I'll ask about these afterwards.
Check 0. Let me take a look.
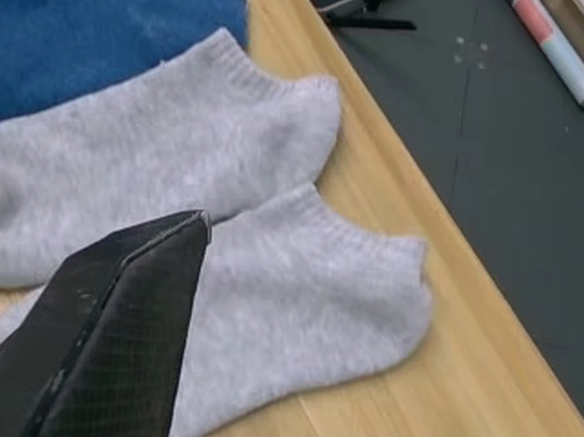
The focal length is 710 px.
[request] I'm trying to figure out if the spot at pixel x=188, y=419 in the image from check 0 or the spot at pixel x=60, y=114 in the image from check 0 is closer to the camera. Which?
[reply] the spot at pixel x=188, y=419 in the image from check 0
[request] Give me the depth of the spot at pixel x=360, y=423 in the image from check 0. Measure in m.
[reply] around 0.304m
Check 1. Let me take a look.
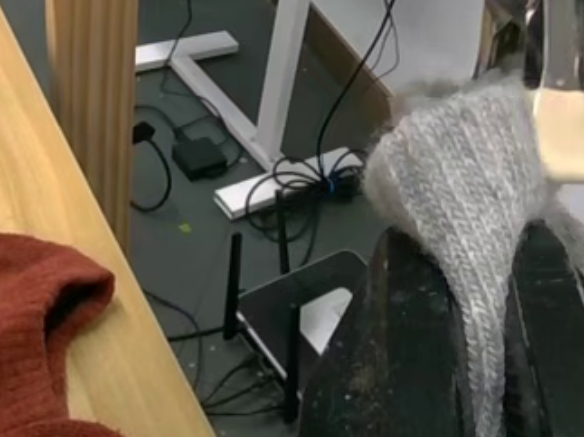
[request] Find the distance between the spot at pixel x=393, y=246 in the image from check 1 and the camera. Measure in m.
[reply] around 0.075m
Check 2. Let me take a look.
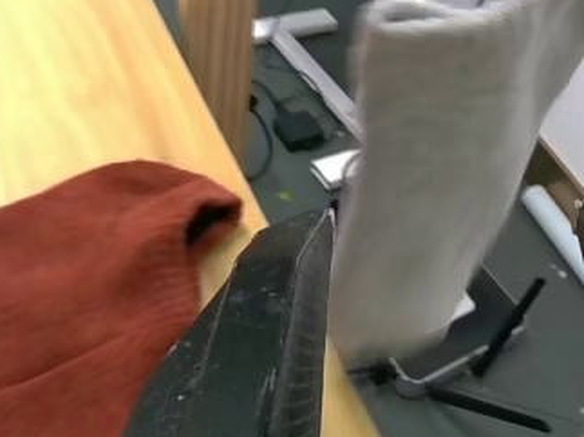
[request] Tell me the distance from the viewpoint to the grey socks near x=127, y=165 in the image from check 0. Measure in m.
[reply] around 0.330m
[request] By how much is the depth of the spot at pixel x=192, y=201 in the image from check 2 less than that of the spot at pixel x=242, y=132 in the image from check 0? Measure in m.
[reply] 0.056m
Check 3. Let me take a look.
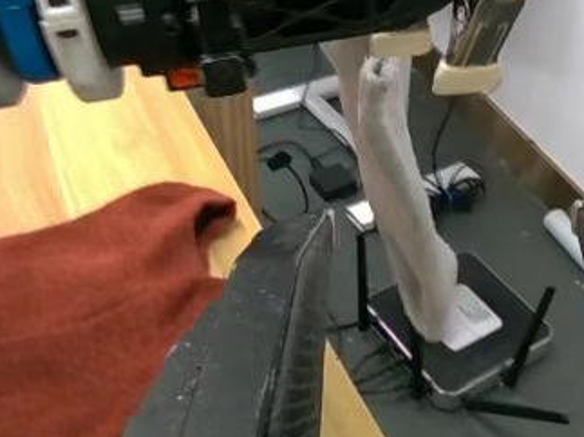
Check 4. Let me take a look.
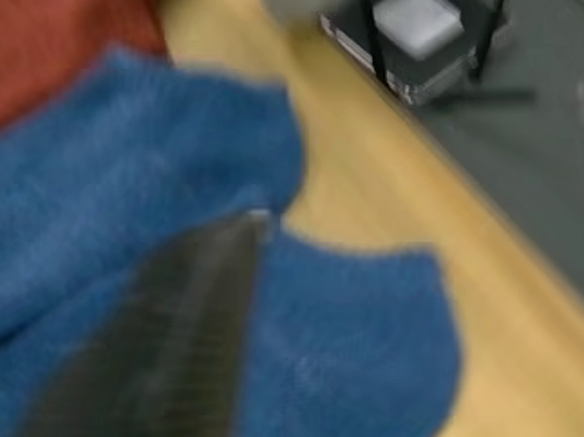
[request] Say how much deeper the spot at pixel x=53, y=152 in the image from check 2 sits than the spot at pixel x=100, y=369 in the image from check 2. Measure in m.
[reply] around 0.082m
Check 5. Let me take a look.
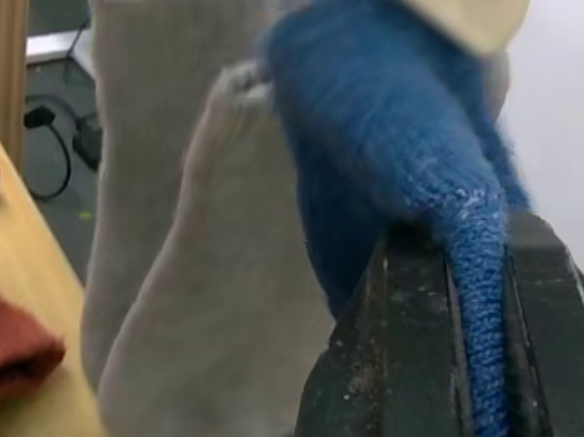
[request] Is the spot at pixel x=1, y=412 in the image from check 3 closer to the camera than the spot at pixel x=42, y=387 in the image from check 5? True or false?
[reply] false
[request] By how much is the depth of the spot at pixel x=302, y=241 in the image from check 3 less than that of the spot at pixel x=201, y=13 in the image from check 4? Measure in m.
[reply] 0.215m
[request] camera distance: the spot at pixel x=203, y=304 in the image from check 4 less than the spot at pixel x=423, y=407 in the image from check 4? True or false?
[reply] true
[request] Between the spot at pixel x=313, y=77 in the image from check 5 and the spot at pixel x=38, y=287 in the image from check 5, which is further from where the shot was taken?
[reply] the spot at pixel x=38, y=287 in the image from check 5
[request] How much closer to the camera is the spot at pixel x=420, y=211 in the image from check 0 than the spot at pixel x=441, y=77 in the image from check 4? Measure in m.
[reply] 0.631m
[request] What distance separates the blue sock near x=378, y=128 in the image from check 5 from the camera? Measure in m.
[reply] around 0.085m
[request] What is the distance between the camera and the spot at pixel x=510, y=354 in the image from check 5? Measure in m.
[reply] around 0.068m
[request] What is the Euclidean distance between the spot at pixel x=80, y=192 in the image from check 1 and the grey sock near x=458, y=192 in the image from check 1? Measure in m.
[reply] around 0.289m
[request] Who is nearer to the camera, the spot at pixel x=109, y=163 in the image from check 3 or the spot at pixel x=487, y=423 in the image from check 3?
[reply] the spot at pixel x=109, y=163 in the image from check 3
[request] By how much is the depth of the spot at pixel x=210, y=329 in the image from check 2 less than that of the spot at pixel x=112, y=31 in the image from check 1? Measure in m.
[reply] 0.386m
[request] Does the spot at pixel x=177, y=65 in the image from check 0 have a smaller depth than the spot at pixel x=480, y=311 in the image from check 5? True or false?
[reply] false
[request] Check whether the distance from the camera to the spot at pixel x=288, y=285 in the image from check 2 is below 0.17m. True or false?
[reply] true
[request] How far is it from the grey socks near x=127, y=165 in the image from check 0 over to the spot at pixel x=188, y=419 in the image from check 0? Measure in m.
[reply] around 0.114m
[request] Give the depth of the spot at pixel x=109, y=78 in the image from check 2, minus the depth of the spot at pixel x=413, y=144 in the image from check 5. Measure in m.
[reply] 0.291m
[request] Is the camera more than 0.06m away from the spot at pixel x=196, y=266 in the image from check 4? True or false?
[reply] true
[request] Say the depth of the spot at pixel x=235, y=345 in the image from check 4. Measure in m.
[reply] around 0.088m
